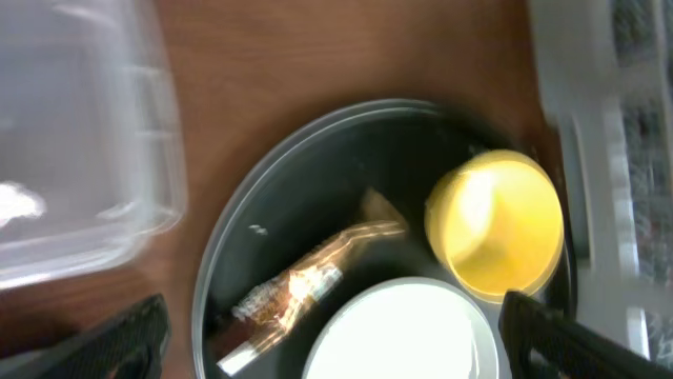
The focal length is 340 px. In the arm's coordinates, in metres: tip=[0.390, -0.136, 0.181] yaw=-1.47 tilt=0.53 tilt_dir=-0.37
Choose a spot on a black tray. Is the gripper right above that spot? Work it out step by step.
Black tray: at (386, 143)
Where the gripper would land: (276, 234)
Gap right in the picture ~ 0.094 m
Gap up in the picture ~ 0.079 m
Picture right, in the arm's axes = (cos(yaw), sin(yaw)) = (cos(-1.47), sin(-1.47)) = (0.101, -0.995)
Picture up, in the arm's axes = (-sin(yaw), cos(yaw)) = (0.995, 0.101)
Move = gap right * picture right + gap up * picture up = 0.094 * (0.101, -0.995) + 0.079 * (0.995, 0.101) = (0.088, -0.086) m
Target = tip + move = (0.390, -0.136) + (0.088, -0.086) = (0.478, -0.222) m
Distance to move = sqrt(0.088**2 + (-0.086)**2) = 0.123 m
Lined up (within 0.02 m)? 0.123 >= 0.02, so no
